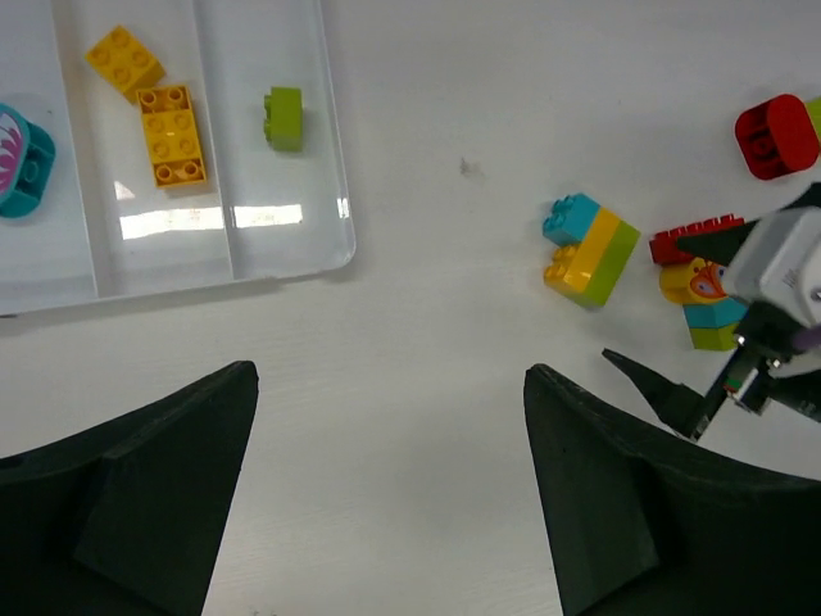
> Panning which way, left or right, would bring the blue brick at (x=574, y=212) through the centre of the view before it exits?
right
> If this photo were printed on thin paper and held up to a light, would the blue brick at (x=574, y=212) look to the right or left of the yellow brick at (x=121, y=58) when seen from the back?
left
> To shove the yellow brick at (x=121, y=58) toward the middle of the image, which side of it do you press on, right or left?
left
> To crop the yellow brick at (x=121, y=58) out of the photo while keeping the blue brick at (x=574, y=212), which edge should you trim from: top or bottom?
top
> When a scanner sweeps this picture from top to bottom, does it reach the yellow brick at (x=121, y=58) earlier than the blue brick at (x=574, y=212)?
yes
